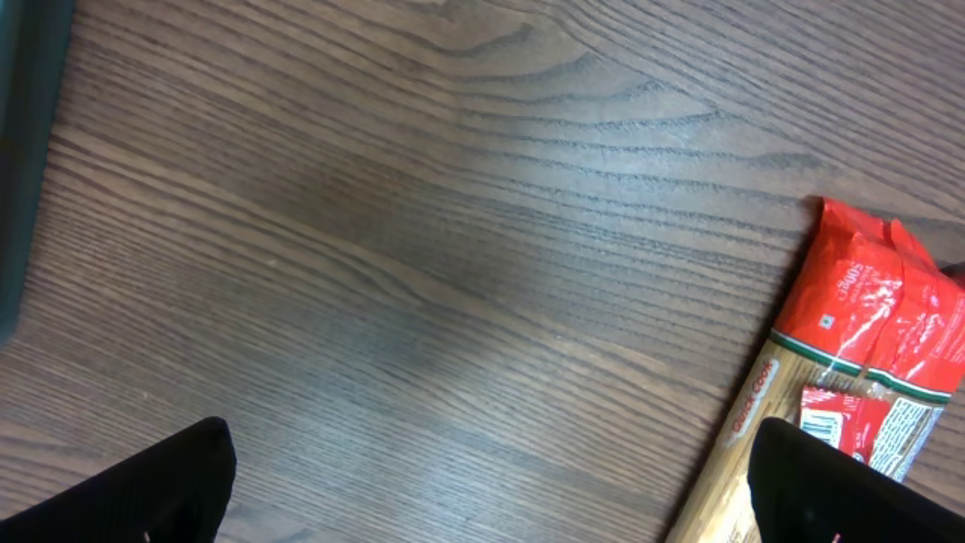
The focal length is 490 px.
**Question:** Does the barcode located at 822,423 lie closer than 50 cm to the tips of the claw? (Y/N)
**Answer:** Y

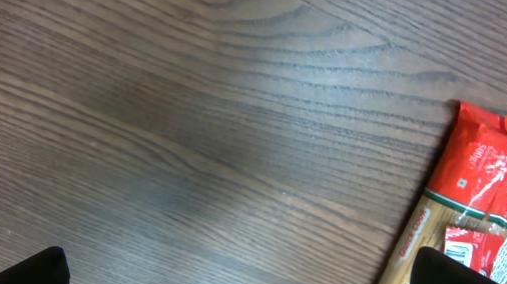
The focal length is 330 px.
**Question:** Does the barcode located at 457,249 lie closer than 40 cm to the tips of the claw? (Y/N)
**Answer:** Y

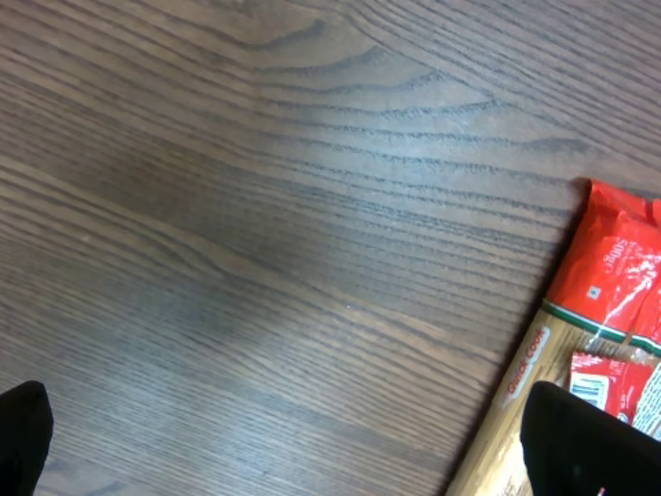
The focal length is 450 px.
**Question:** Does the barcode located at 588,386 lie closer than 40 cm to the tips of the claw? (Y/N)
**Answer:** Y

